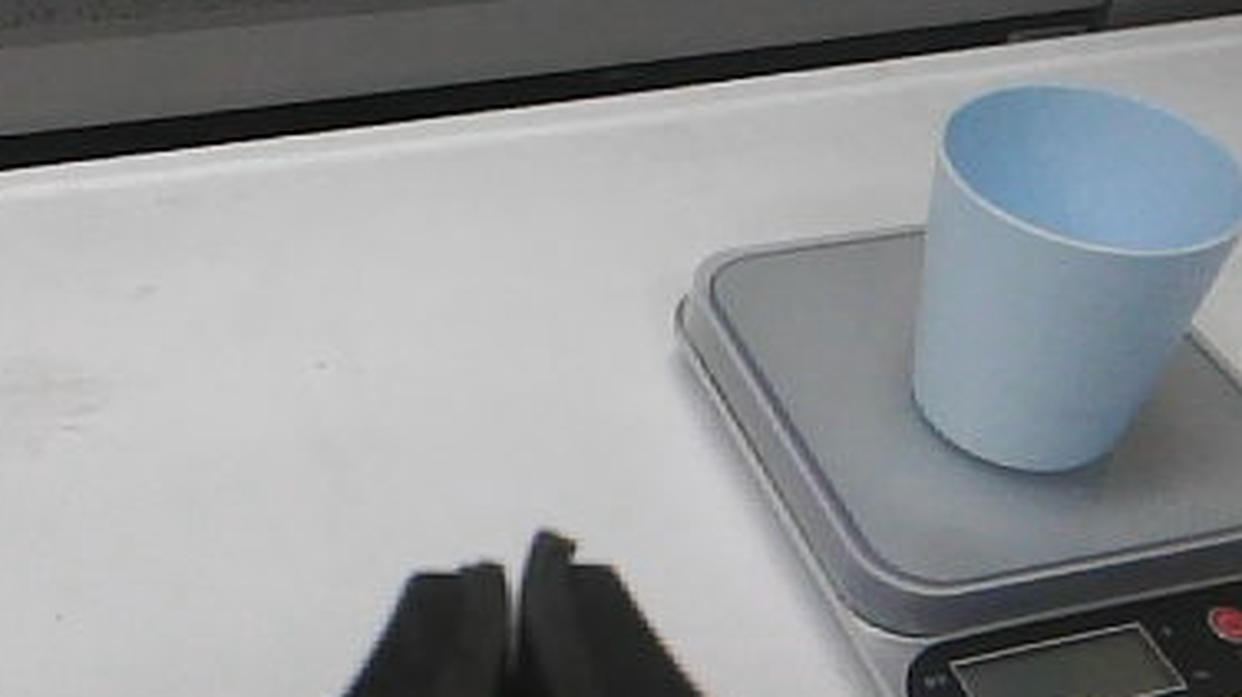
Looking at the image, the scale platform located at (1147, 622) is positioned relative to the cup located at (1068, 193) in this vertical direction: down.
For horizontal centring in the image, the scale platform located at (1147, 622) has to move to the left.
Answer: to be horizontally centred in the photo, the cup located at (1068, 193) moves left.
